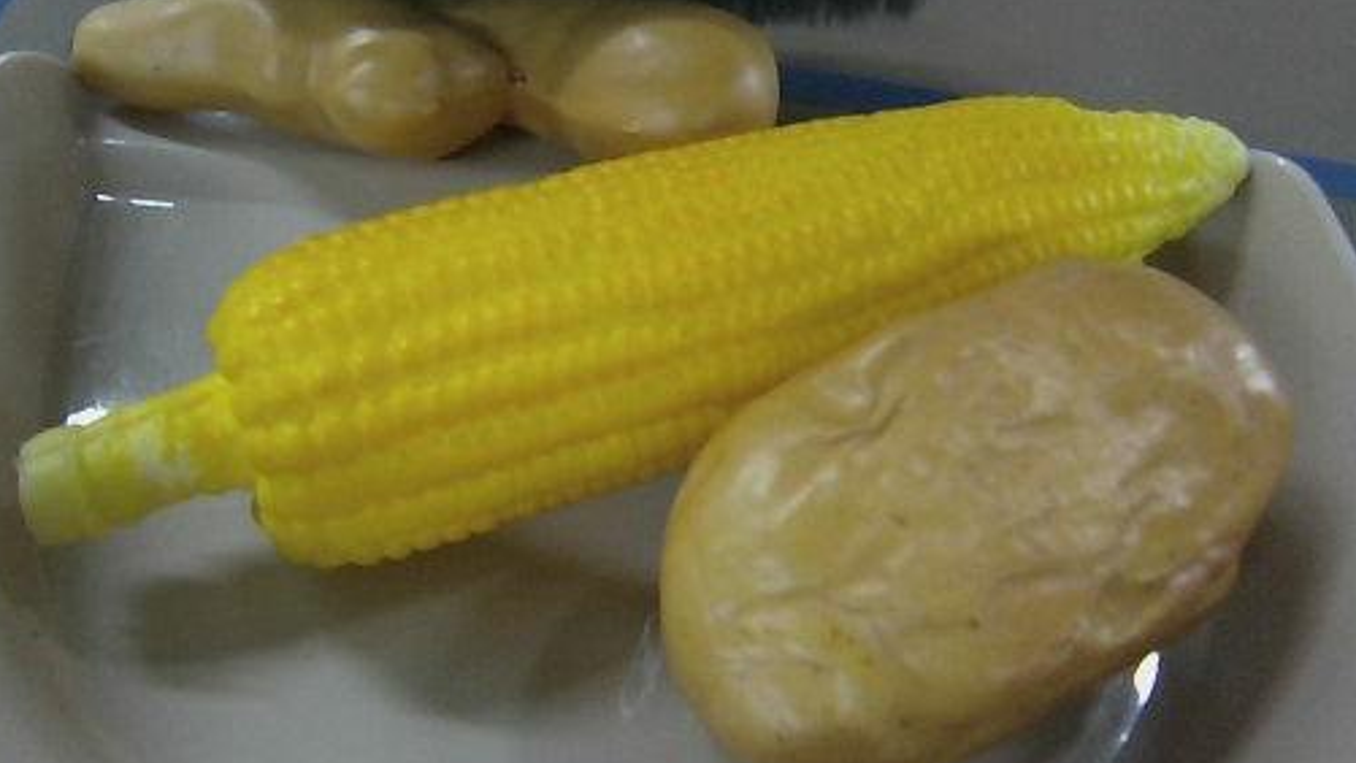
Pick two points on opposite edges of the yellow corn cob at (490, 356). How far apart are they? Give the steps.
Actual size: about 20.8 cm
Edges: (23, 496), (1231, 134)
Apparent size = sqrt((1231 - 23)^2 + (496 - 134)^2) = 1261 px
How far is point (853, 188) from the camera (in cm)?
18.7
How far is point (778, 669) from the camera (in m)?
0.15
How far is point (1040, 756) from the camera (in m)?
0.19
